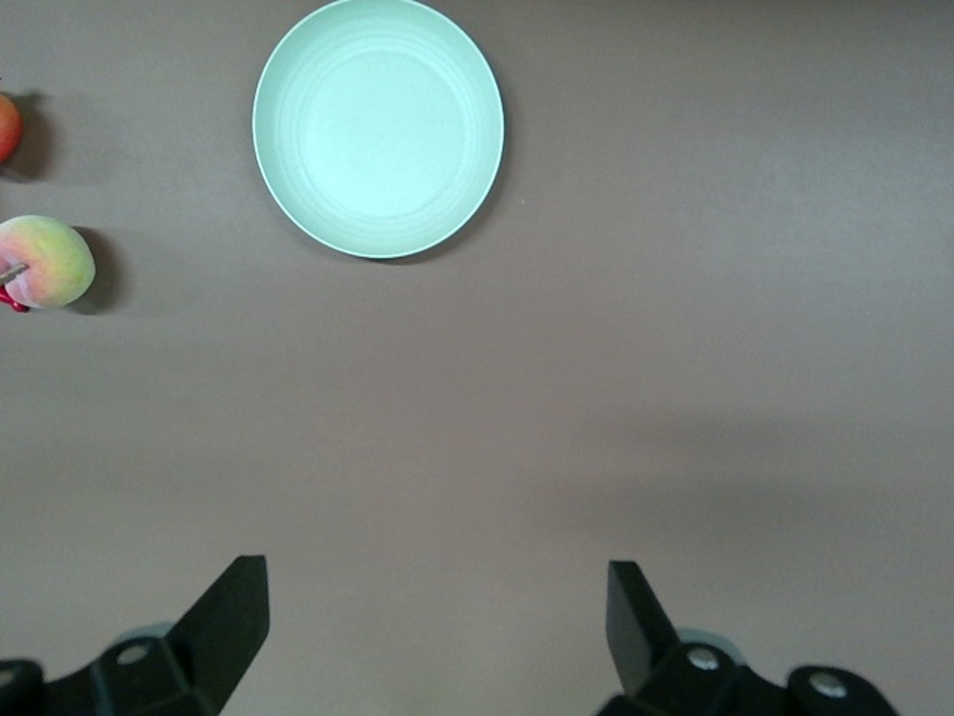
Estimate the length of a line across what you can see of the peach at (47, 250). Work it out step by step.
Real span ~ 7.9 cm
Edges: (47, 218), (47, 308)
Apparent span = 308 - 218 = 90 px
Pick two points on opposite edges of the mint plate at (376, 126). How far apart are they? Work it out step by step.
Real span ~ 22.9 cm
Edges: (252, 129), (504, 129)
Apparent span = 504 - 252 = 252 px
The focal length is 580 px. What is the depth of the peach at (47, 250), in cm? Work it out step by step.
Depth = focal length * real span / apparent span = 580 * 7.9 / 90 = 50.9 cm
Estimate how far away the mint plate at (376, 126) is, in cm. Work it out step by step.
Depth = focal length * real span / apparent span = 580 * 22.9 / 252 = 52.7 cm
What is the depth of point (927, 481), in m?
0.571
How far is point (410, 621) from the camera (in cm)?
60.4
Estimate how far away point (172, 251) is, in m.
0.558
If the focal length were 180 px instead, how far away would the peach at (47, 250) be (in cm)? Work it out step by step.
Depth = focal length * real span / apparent span = 180 * 7.9 / 90 = 15.8 cm
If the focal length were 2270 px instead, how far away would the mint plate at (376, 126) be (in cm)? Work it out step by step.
Depth = focal length * real span / apparent span = 2270 * 22.9 / 252 = 206.3 cm
